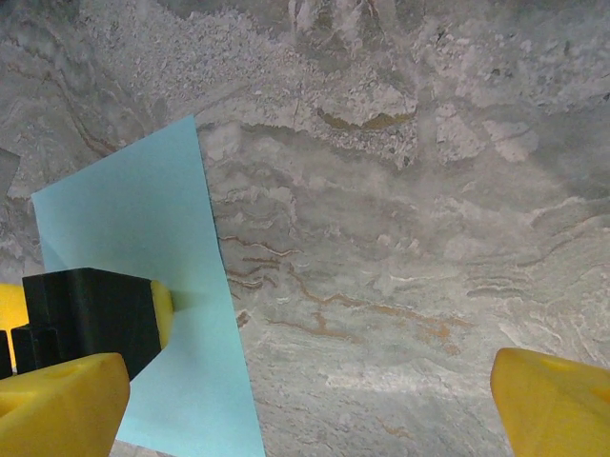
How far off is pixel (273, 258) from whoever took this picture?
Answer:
17.4 cm
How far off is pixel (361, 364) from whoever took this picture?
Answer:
15.6 cm
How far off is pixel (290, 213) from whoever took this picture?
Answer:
16.6 cm
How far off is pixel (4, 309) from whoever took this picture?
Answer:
22.7 cm
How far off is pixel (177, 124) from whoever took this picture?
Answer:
19.7 cm
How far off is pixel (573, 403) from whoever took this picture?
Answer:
6.7 cm
